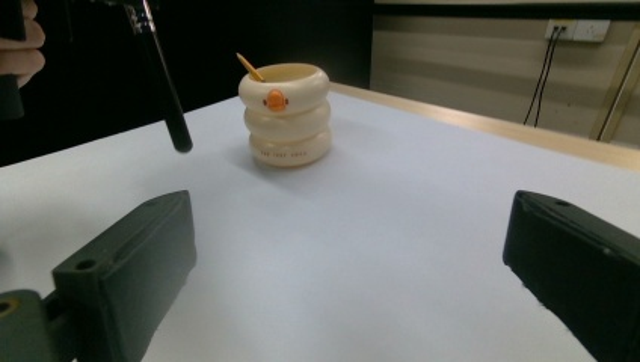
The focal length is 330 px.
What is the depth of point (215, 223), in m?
0.303
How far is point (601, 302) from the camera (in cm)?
6.4
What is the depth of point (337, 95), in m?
0.577
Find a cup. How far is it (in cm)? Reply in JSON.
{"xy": [287, 110], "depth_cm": 33.4}
